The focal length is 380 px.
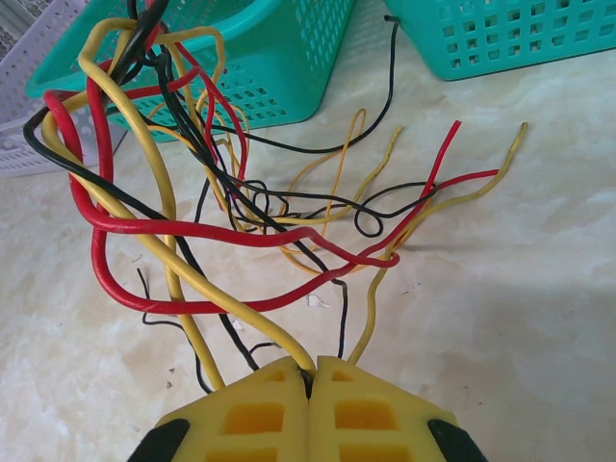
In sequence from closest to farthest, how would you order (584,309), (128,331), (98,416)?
(584,309) → (98,416) → (128,331)

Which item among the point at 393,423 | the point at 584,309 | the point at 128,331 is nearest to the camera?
the point at 393,423

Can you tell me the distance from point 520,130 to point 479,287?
0.315ft

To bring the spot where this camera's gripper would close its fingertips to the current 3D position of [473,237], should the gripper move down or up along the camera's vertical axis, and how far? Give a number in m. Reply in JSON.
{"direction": "up", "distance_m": 0.034}

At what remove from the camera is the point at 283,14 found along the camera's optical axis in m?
0.217

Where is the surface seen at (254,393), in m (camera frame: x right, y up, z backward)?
(-0.010, -0.031, -0.073)

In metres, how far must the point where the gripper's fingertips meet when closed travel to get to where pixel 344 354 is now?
0.103

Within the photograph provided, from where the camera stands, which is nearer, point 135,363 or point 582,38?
point 582,38

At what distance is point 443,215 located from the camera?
8.11 inches

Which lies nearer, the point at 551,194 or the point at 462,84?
the point at 551,194

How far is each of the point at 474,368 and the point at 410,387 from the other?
1.14 inches

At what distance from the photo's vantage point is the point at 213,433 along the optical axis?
61mm

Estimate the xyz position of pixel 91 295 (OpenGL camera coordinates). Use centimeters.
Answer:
(-17.7, -5.0, -30.7)

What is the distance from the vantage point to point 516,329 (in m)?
0.164

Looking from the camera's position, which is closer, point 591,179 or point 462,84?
point 591,179

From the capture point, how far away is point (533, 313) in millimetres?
164

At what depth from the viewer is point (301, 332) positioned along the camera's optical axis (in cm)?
20.8

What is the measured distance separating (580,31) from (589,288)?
139 mm

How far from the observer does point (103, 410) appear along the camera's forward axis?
0.242m

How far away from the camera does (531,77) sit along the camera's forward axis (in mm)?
225

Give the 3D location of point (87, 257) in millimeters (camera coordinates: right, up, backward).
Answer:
(-199, -20, -338)

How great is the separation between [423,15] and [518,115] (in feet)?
0.258

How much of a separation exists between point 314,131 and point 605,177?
182 millimetres

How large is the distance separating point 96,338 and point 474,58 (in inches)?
12.69

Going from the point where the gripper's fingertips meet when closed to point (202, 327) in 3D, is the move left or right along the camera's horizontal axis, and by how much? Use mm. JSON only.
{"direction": "left", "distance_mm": 68}

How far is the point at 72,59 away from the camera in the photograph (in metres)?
0.335

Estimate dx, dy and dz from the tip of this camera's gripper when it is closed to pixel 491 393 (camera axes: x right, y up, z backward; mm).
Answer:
(76, -30, -63)
